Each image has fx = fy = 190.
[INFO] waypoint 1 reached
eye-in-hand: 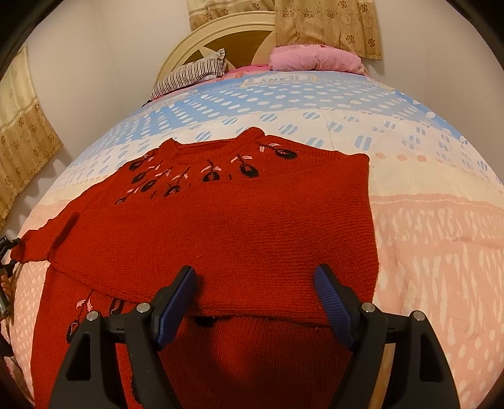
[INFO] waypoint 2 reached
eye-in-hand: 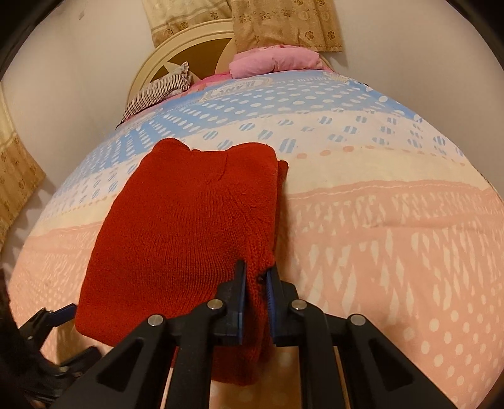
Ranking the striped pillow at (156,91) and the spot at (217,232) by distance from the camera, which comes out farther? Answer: The striped pillow at (156,91).
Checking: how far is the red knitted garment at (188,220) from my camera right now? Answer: About 5.9 inches.
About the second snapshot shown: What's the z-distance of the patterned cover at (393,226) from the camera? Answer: About 5.6 inches.
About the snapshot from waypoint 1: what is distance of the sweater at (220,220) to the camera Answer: About 5.7 inches.
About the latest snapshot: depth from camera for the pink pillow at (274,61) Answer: About 32.1 inches.
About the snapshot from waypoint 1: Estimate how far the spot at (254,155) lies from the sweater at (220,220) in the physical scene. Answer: About 4.4 inches.
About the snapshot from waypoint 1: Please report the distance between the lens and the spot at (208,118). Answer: About 15.2 inches.
